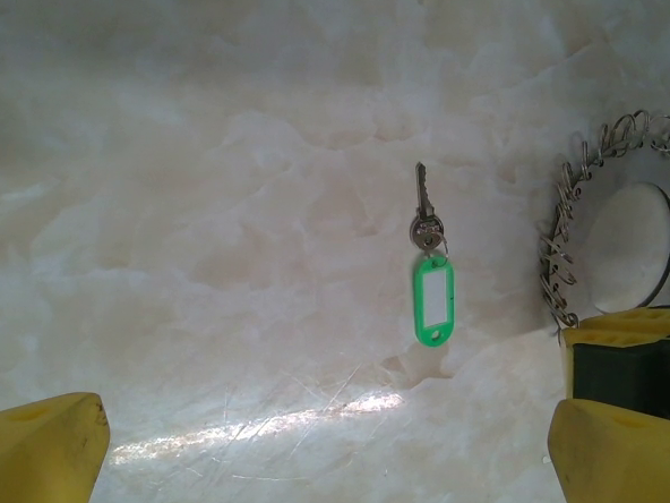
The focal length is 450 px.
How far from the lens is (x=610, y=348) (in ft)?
0.655

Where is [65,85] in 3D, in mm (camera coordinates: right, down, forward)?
(-97, -59, 156)

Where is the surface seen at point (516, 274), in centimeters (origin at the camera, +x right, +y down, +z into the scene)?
(10.2, 1.3, 25.1)

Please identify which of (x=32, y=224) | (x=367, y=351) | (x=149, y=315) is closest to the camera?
(x=32, y=224)

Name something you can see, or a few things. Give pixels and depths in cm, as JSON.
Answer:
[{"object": "small silvery key", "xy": [421, 206], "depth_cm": 22.1}]

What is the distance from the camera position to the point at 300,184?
196 mm

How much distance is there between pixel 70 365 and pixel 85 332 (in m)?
0.014

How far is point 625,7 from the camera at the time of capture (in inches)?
9.93

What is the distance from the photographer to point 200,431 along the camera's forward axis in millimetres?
195

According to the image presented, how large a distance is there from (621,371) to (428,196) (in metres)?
0.114

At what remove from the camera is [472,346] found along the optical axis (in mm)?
247

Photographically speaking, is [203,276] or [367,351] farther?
[367,351]

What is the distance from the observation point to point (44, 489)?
0.246 feet

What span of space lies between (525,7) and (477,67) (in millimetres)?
43

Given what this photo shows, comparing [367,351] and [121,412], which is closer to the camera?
[121,412]

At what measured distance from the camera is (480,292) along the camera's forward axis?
24.3cm

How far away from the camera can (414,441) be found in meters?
0.242

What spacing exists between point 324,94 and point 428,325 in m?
0.124
